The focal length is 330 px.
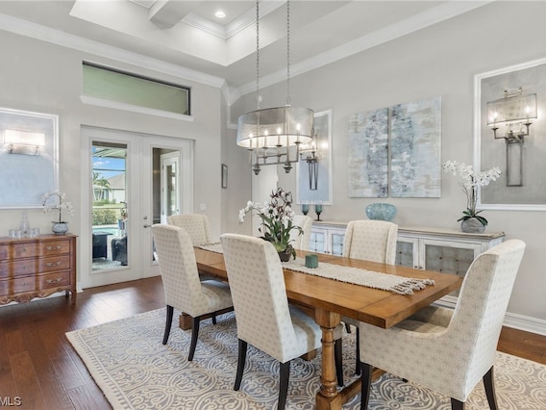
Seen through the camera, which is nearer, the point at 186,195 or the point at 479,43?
the point at 479,43

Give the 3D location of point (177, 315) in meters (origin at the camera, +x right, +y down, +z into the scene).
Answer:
(-1.06, 1.21, 3.57)

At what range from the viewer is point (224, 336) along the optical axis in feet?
9.91

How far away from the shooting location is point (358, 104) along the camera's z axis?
4601mm

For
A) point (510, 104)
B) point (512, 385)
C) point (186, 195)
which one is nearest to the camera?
point (512, 385)

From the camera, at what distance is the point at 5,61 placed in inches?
152

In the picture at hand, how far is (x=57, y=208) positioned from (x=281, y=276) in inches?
147

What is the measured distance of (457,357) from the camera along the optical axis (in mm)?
1518

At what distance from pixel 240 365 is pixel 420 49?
156 inches

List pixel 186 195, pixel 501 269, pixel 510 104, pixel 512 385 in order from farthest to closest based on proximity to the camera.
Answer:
pixel 186 195
pixel 510 104
pixel 512 385
pixel 501 269

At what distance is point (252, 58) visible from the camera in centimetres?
495

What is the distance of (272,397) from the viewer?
2.11 m

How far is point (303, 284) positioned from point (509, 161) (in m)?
2.64

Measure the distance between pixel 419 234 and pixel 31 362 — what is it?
3743 mm

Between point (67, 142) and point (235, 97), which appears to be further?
point (235, 97)

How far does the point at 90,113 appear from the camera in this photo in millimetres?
4502

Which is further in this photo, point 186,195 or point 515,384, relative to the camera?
point 186,195

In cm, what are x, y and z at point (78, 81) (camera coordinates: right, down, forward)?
(-266, -169, 439)

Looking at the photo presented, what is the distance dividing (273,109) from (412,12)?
244cm

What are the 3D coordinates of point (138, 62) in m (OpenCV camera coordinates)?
(-2.04, -2.17, 4.90)

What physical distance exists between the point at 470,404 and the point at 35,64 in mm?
5570

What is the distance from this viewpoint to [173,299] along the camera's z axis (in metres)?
2.75

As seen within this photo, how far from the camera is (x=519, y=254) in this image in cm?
166
